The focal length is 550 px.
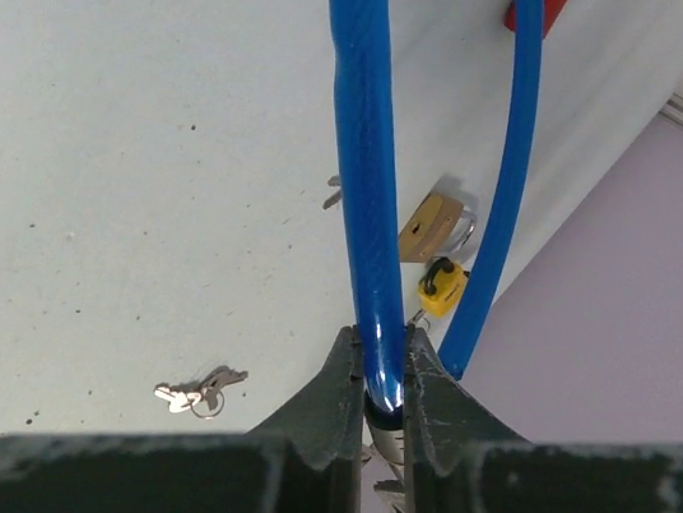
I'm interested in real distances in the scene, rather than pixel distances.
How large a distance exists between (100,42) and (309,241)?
0.168 metres

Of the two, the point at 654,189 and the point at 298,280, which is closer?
the point at 298,280

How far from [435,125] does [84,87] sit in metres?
0.211

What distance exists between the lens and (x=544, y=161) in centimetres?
53.4

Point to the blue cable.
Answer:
(366,153)

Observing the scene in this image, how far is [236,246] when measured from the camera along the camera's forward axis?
270mm

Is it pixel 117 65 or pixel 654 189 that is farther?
pixel 654 189

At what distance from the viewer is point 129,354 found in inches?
10.49

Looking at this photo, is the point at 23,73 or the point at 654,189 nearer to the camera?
the point at 23,73

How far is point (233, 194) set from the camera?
0.245 meters

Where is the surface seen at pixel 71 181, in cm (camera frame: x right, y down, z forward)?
(-8.7, -2.4, 18.6)

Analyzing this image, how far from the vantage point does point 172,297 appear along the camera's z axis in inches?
10.28

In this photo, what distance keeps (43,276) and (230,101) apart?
91 mm

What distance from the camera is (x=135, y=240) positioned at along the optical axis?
0.729 feet

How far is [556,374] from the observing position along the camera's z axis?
798mm

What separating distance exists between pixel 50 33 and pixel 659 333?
2.730 ft

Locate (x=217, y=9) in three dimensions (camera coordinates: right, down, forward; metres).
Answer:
(-0.039, -0.079, 0.182)

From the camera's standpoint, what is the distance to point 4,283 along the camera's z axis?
7.63 inches
